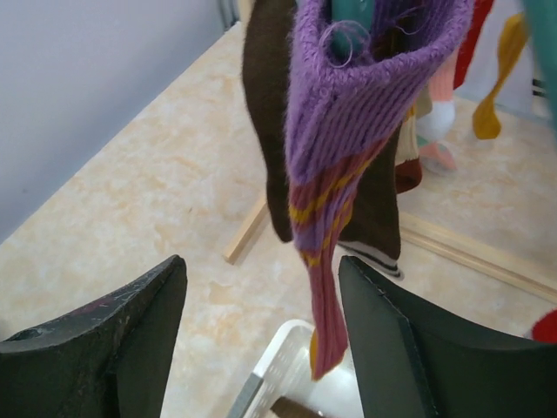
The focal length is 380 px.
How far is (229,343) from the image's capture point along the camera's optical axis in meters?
0.44

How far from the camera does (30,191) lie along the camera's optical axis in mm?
596

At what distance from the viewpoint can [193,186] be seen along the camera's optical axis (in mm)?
555

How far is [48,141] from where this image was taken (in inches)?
23.05

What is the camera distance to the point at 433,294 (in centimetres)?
44.1

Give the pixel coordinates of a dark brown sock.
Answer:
(266, 113)

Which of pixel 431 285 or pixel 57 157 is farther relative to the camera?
pixel 57 157

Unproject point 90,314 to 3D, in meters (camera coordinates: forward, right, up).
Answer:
(0.087, -0.044, -0.025)

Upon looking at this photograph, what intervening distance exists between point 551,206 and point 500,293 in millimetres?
146

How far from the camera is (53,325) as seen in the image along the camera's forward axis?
8.1 centimetres

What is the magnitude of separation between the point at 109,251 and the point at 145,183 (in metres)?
0.12

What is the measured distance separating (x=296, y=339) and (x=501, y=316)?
0.775 ft

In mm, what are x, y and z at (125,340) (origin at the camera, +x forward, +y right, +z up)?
(86, -35, -30)

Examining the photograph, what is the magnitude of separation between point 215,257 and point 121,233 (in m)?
0.15

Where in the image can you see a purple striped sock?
(338, 165)

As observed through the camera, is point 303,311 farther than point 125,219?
No

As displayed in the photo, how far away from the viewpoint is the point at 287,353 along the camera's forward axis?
0.38 metres

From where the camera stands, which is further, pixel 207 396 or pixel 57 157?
pixel 57 157

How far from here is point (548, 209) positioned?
1.583 feet
